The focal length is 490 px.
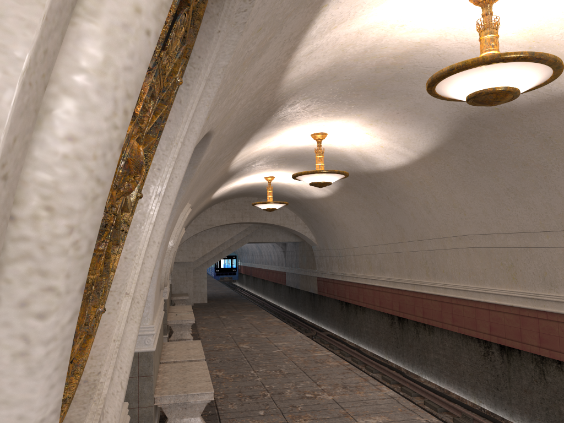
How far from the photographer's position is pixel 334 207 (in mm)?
14308

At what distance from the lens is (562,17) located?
4.25m

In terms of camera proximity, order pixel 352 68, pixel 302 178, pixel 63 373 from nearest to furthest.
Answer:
pixel 63 373 → pixel 352 68 → pixel 302 178

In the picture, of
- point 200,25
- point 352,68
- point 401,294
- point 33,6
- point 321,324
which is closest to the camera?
point 33,6

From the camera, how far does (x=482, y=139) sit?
22.6 ft

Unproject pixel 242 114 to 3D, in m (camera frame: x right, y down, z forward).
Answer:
(-0.37, -0.91, 4.61)

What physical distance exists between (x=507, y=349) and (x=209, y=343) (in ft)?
19.4

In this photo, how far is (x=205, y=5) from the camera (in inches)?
40.7

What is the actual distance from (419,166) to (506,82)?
17.0ft

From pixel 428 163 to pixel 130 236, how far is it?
787 cm

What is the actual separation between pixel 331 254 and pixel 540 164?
11011 millimetres

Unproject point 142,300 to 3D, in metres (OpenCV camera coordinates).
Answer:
(-0.35, 0.23, 1.25)

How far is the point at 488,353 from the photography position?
28.7 ft

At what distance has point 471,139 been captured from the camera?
7.05m

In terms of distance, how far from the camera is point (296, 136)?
8590 mm

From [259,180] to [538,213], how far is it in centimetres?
815

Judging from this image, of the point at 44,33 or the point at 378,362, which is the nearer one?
the point at 44,33

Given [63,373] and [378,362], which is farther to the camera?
[378,362]

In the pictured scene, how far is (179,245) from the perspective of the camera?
717 inches

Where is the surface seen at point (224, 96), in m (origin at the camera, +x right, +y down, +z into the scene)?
(-0.34, -0.68, 2.87)

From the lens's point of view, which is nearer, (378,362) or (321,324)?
(378,362)

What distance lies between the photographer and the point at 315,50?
4217mm

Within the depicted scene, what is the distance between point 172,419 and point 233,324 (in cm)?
853
